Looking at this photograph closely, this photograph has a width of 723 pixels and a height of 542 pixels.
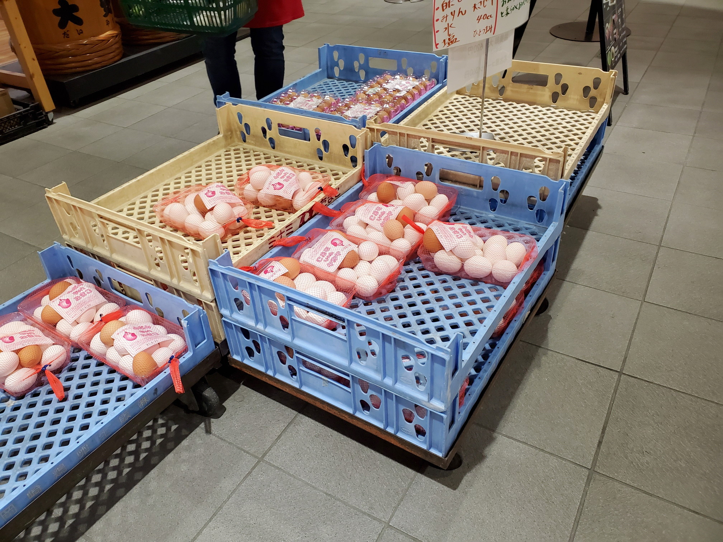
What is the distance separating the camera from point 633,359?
1925 millimetres

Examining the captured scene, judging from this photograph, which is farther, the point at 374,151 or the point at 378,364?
the point at 374,151

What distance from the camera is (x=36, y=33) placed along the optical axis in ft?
13.5

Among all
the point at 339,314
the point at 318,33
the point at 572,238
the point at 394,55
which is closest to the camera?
the point at 339,314

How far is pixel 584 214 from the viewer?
274 cm

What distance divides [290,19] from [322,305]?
1958 millimetres

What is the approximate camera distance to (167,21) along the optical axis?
2.20 m

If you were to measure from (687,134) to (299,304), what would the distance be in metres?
3.12

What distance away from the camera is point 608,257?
2.43 metres

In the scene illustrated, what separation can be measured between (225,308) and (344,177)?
2.30ft

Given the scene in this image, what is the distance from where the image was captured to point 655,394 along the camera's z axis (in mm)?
1788

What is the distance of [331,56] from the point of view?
317cm

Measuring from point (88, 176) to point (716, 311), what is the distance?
335 centimetres

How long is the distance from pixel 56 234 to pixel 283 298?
190 cm

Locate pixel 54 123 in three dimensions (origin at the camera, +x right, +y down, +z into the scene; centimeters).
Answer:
(-232, -111, 420)

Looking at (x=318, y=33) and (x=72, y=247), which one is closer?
(x=72, y=247)

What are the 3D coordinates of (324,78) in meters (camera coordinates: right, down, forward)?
(-0.22, -1.12, 3.23)

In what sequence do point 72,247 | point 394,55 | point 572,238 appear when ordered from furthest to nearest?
point 394,55
point 572,238
point 72,247

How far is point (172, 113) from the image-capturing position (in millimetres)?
4223

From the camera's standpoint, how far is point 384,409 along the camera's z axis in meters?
1.43

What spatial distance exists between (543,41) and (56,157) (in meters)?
4.41

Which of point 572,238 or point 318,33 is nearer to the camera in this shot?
point 572,238

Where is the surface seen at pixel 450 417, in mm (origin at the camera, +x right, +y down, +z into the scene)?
(218, 360, 1363)
